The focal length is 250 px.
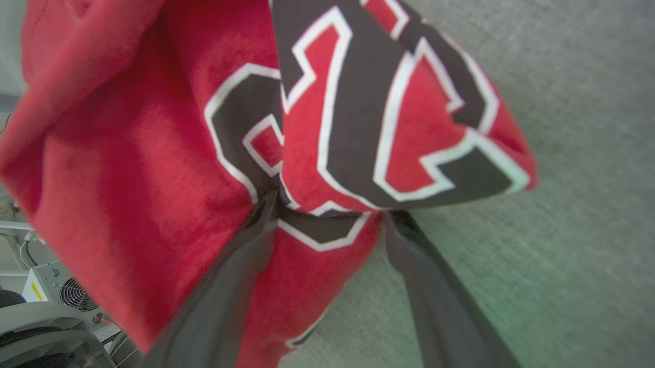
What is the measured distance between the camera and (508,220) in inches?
2.65

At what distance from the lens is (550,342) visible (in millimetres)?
68

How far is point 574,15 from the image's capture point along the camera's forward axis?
56mm

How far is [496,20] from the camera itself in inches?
2.43

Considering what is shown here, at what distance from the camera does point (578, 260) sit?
0.205 ft

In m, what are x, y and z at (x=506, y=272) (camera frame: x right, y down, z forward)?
(0.052, 0.027, 0.070)

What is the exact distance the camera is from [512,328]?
0.234 feet

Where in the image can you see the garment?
(128, 154)

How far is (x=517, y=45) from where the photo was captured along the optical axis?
0.061 meters

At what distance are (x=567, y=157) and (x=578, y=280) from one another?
0.034m

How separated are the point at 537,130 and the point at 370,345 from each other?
0.310 feet

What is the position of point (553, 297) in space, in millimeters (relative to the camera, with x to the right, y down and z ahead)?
(63, 33, 66)

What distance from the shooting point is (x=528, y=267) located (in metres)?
0.067
